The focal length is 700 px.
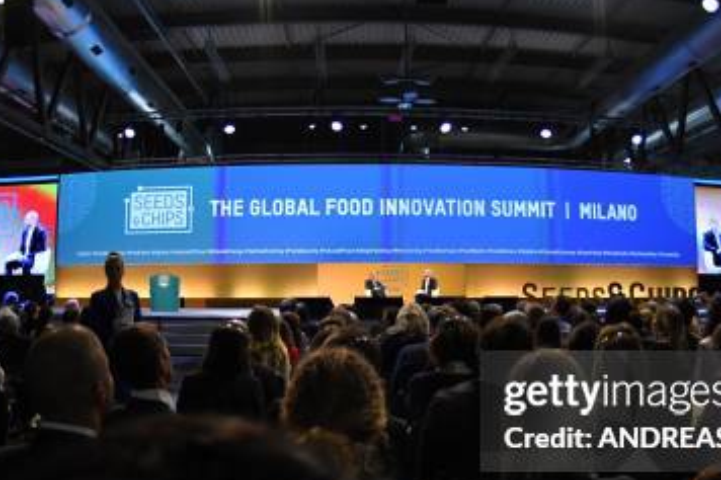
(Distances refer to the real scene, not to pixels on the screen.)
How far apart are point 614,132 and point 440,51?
532cm

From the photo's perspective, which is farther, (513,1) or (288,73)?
(288,73)

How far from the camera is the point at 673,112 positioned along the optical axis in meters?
14.0

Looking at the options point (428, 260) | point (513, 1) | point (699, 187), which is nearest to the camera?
point (513, 1)

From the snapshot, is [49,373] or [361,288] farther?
[361,288]

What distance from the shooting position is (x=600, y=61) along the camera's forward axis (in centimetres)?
1179

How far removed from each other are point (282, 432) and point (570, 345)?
380 centimetres

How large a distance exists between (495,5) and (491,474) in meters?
8.63

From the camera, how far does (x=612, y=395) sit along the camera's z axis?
2871 millimetres

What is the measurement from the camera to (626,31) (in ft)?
35.0

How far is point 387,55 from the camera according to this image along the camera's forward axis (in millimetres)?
12001

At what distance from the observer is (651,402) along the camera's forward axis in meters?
3.15

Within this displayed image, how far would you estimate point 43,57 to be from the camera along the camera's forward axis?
12.0 metres

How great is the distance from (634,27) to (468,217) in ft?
12.7

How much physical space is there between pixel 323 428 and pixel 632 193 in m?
11.8

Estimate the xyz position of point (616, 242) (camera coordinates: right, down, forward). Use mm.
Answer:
(4604, 47, 12538)

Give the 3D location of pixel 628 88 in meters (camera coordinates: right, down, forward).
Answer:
(4.45, -2.50, 11.68)

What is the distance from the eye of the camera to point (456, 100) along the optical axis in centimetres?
1372

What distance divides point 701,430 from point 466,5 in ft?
27.3

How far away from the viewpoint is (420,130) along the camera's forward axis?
15.4 meters

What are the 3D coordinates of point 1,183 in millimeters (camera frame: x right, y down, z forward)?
(-7205, -1120, 14207)

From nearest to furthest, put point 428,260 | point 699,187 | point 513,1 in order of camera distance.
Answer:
point 513,1
point 428,260
point 699,187

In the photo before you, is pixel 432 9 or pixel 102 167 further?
pixel 102 167
